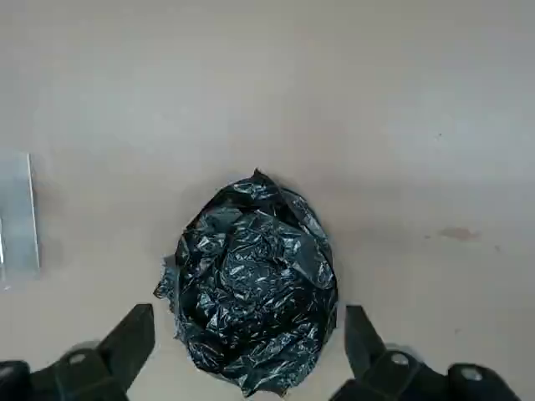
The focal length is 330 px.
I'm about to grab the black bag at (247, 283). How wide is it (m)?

0.307m

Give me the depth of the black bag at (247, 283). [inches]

24.4in

